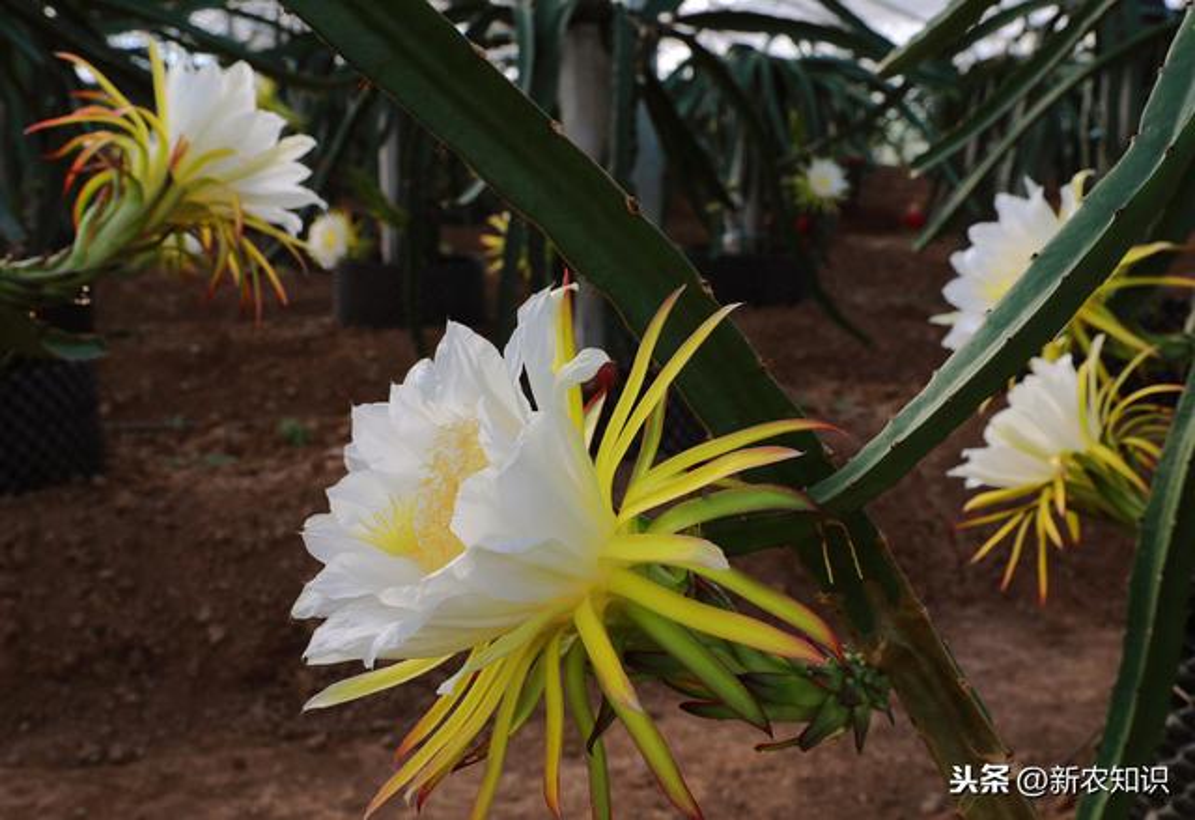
Width across the yellow outer petal located at (710,619), please. Answer in mm. Digits only. 14
So how long's the yellow outer petal located at (710,619)? Answer in mm. Digits only. 118
which one is more distant the yellow outer petal located at (710,619) or the white blossom in background located at (1063,456) white blossom in background
